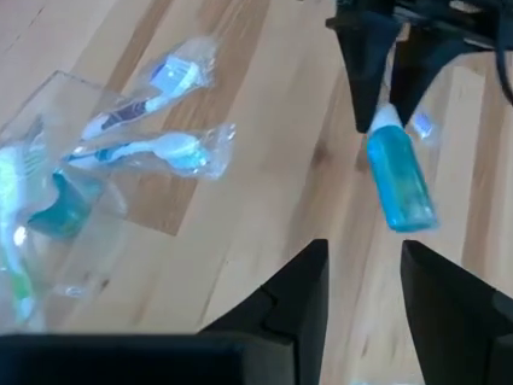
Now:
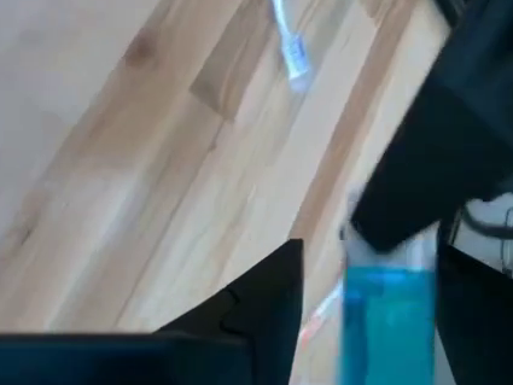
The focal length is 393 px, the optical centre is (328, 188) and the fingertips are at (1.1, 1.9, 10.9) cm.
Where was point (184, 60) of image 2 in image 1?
[346, 150]
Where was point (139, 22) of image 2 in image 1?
[316, 136]
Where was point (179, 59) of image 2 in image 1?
[343, 150]
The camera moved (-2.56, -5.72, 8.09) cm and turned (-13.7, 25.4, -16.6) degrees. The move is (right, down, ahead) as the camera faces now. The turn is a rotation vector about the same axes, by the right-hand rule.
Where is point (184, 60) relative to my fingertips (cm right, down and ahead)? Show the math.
Same point in image 1: (346, 150)
Lens distortion: small
Without the rotation = (346, 150) rotated by (13.7, -25.4, 16.6) degrees = (188, 24)
Shift in y = 24 - 60 = -36 px
Pixels from centre = 24 - 188 = -164 px
Depth = (focal length · move down - pixels from centre · move ahead) / shift = (393 · (-5.72) - (-164) · 8.09) / (-36) = (-2247.96 - (-1326.76)) / (-36) = -921.2 / (-36) = 25.6 cm
Right of the camera = (x - centre x) · depth / focal length = (184 - 328) · 25.6 / 393 = -9.4 cm
Down from the camera = (y - centre y) · depth / focal length = (60 - 188) · 25.6 / 393 = -8.3 cm
Offset = (right, down, depth) - fingertips = (-9.4, -8.3, 25.6) - (1.1, 1.9, 10.9) = (-10.5, -10.2, 14.7) cm
Between the fingers? no
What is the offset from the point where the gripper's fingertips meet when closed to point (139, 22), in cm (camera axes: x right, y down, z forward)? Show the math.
Same point in image 1: (316, 136)
Lens distortion: small, but there's too little parallax to triangulate reliably
Depth by eye ≈ 24.0 cm
Right of the camera = (x - centre x) · depth / focal length = (139 - 328) · 24.0 / 393 = -11.5 cm
Down from the camera = (y - centre y) · depth / focal length = (22 - 188) · 24.0 / 393 = -10.1 cm
Offset = (right, down, depth) - fingertips = (-11.5, -10.1, 24.0) - (1.1, 1.9, 10.9) = (-12.6, -12.0, 13.1) cm
Between the fingers? no
